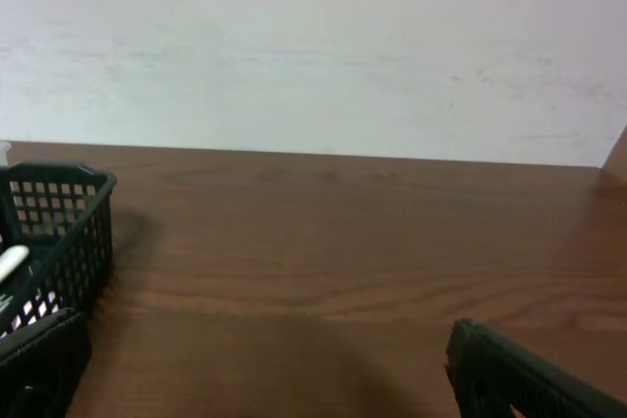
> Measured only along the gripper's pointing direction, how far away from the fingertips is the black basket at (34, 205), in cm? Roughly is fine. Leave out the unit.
26
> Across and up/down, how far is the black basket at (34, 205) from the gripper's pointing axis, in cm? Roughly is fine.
left: 23 and down: 8
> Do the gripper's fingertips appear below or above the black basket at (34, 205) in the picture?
below
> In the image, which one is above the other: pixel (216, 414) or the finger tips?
the finger tips
